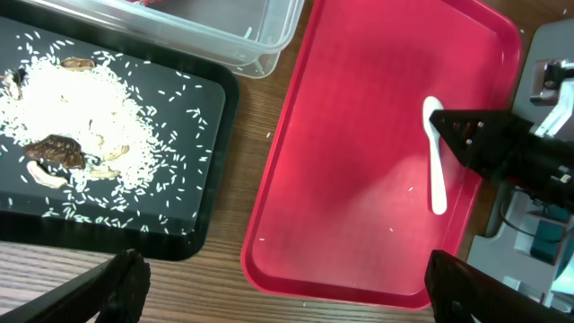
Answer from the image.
> Is the white spoon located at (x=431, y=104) to your left, gripper-wise? (yes/no)
no
> Tell me whether the jaws would still fall short of the white spoon once pushed 10 cm along their axis. (yes/no)
yes
